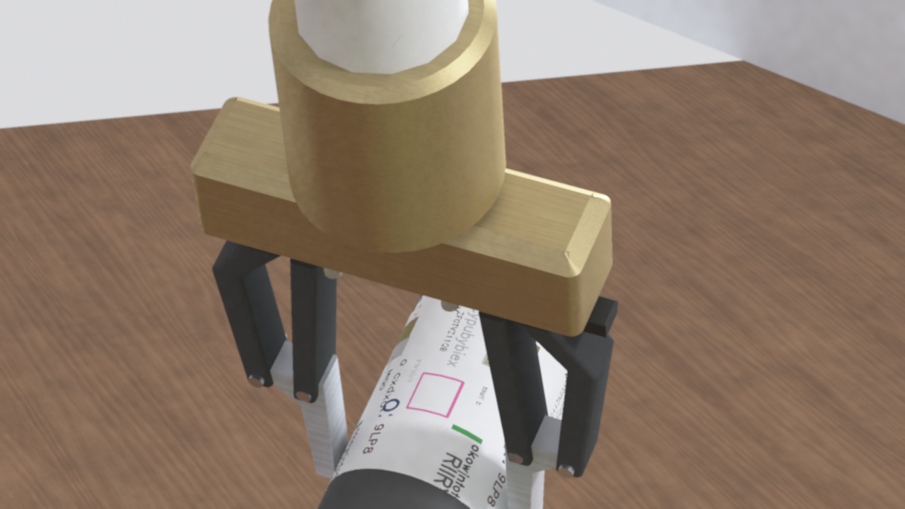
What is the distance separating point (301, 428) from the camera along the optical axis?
152.24 inches

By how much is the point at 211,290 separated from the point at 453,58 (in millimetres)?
3401

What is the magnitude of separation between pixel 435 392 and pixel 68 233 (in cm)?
342.8

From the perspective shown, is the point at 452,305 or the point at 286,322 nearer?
the point at 452,305

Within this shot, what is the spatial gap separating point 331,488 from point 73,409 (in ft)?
9.506

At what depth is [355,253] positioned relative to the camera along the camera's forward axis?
0.939 metres

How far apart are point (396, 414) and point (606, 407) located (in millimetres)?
2916

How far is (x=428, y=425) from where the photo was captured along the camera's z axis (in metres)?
1.028

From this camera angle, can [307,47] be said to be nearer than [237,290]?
Yes

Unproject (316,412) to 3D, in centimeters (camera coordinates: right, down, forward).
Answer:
(-4.0, 4.6, 102.6)

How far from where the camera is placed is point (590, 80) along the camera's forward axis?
16.672 ft

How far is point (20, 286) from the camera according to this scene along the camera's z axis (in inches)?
167.38

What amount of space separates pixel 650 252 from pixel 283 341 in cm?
340.7

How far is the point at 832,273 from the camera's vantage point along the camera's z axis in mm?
4360

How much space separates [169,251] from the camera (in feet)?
14.364

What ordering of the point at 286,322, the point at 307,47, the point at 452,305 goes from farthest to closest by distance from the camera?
the point at 286,322
the point at 452,305
the point at 307,47

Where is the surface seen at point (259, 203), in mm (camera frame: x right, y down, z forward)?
(-51, -13, 938)

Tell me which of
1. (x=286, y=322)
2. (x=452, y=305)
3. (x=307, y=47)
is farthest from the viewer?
(x=286, y=322)

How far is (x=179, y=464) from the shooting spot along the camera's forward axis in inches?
148.26

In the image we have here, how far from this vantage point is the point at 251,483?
12.217 ft

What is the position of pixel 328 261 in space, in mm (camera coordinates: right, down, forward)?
(-33, 2, 947)

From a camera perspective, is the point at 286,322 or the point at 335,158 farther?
the point at 286,322

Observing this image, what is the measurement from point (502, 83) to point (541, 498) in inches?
158.79
